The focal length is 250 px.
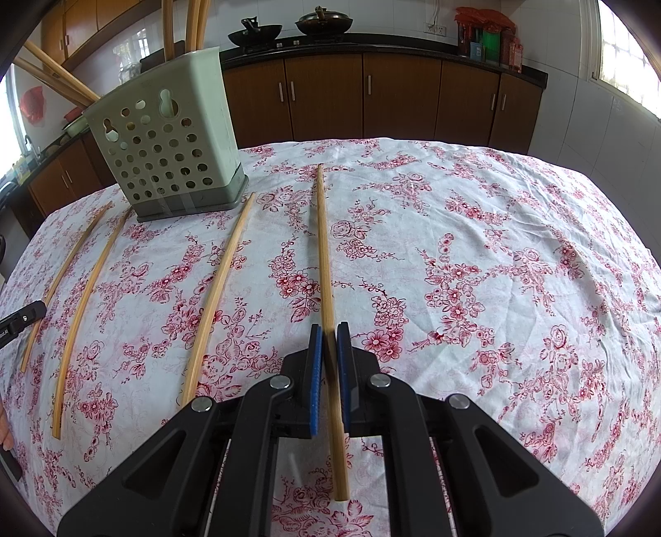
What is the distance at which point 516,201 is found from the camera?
20.9cm

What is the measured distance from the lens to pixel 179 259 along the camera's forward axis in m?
0.176

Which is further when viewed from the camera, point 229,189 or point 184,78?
point 229,189

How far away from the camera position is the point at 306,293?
150 mm

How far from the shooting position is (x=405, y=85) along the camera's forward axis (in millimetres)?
1009

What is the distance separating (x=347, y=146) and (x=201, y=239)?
203mm

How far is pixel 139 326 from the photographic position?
5.32 inches

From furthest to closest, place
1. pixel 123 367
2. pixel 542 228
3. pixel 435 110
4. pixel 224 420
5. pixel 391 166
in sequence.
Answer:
1. pixel 435 110
2. pixel 391 166
3. pixel 542 228
4. pixel 123 367
5. pixel 224 420

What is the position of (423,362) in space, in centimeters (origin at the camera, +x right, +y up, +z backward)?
(4.8, -4.8, -11.7)

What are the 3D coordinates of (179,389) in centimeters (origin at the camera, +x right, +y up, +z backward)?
(-8.3, -6.6, -11.0)

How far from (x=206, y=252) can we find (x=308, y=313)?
98 mm

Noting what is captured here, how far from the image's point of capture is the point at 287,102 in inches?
42.57

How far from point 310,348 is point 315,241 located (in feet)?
0.312

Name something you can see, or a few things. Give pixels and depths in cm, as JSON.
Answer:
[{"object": "pale green perforated holder", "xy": [165, 136], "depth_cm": 15.2}]

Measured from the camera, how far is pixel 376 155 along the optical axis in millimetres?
269

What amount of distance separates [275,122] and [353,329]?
4.377ft

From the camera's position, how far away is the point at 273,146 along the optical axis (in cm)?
29.7

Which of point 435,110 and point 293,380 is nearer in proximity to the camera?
point 293,380
